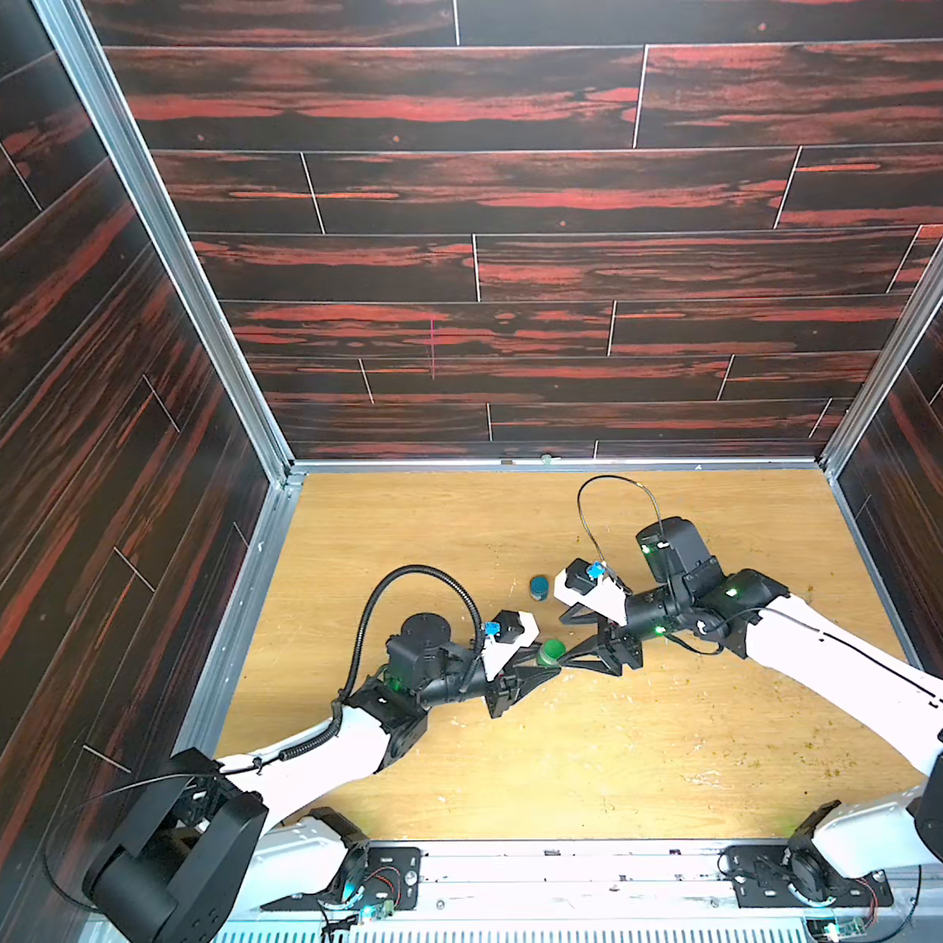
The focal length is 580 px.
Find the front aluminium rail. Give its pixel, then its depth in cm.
(471, 890), 74.9 cm
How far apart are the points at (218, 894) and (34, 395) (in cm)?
57.5
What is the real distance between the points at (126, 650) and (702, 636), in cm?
77.3
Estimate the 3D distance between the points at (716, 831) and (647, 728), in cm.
16.1
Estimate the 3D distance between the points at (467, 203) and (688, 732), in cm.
84.8
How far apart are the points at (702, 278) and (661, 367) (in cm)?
17.6
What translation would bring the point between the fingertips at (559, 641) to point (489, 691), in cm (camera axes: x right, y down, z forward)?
-8.9, 5.5, -3.5
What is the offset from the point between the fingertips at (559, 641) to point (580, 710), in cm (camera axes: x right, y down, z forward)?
4.1, 13.7, 14.4
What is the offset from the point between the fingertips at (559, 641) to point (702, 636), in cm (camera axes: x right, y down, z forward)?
14.1, -3.7, -15.6
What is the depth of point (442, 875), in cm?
76.6
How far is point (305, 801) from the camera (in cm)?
52.3
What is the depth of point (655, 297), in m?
0.945
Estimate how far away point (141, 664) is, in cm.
83.3
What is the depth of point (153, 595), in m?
0.859
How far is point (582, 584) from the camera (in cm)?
64.7
